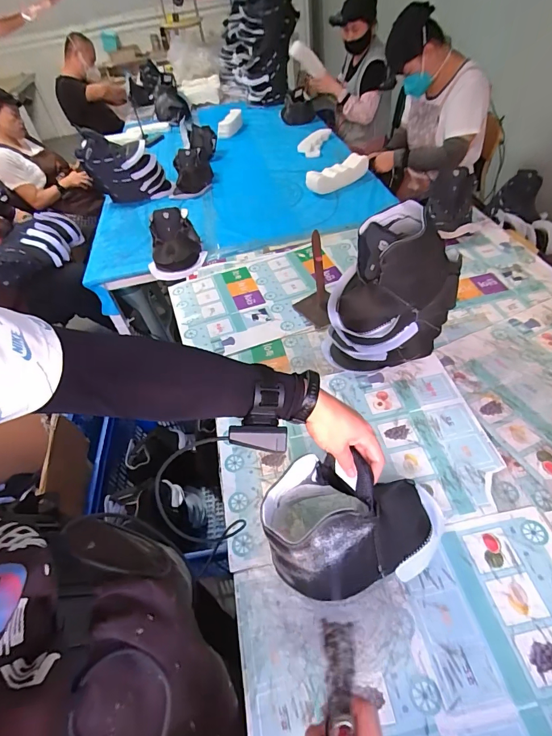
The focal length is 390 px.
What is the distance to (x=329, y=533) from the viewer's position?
0.50m

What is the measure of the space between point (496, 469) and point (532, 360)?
33.3 centimetres

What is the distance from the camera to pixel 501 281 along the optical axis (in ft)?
3.66

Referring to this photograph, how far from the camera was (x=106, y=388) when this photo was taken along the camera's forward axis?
1.234ft

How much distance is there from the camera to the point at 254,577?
25.53 inches

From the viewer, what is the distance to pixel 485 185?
2.27 meters

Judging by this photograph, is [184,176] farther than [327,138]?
No

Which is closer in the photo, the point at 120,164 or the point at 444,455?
the point at 444,455

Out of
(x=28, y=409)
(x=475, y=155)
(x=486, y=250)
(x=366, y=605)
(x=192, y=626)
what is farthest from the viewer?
(x=475, y=155)

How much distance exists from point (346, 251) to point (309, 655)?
1.13m

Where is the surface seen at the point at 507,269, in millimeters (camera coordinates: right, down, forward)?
(690, -294, 1152)

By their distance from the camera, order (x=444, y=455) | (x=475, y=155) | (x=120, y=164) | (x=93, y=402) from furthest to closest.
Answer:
(x=475, y=155) → (x=120, y=164) → (x=444, y=455) → (x=93, y=402)

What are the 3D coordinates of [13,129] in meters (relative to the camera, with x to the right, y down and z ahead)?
(-1.344, -1.222, 1.982)

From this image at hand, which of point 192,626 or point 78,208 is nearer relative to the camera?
point 192,626

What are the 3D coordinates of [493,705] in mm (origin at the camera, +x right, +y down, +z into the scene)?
(286, 444, 509)

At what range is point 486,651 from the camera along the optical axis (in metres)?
0.55

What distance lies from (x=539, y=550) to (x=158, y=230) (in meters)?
1.31

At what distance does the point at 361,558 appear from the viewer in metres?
0.56

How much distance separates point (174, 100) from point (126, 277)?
4.842 ft

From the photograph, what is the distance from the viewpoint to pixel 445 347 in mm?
945

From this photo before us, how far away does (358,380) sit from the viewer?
90.7 cm

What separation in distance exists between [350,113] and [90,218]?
63.67 inches

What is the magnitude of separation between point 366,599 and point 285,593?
0.13 metres
